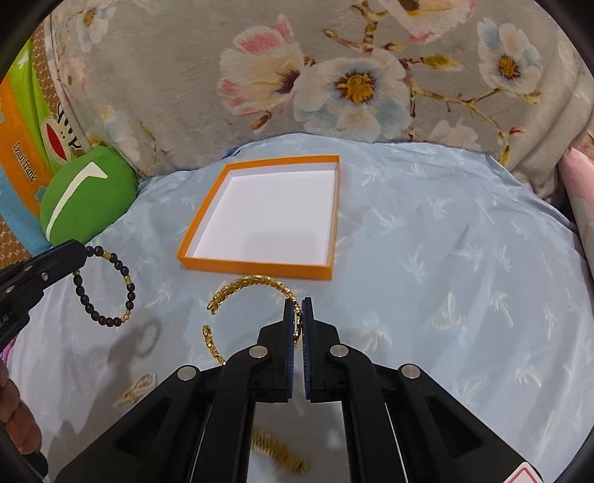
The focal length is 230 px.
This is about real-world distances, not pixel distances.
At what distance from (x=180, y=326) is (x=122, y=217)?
0.41 metres

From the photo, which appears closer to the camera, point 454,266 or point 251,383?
point 251,383

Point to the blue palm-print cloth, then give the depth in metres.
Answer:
[446, 260], 0.236 metres

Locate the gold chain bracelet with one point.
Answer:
(241, 286)

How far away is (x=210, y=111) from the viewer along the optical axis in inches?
15.24

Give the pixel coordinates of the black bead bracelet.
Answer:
[106, 286]

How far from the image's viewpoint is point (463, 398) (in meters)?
0.13

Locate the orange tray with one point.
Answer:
(256, 266)

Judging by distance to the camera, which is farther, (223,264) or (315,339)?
(223,264)

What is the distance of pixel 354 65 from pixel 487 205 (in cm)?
31.9

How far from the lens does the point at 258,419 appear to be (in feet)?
0.51

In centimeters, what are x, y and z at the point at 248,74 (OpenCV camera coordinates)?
(-9.0, -31.4, 31.5)

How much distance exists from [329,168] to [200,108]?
299mm

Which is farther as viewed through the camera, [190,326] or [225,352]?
[190,326]

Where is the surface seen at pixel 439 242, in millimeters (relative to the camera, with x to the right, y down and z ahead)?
(180, -9, 254)

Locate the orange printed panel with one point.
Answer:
(26,164)

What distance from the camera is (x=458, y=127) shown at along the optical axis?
0.32m

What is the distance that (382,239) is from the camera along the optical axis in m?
0.28

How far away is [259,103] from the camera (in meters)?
0.37

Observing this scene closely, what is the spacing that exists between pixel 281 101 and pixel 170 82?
23.9 cm

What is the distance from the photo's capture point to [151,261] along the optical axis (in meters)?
0.32

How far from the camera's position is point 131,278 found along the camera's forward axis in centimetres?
30.0
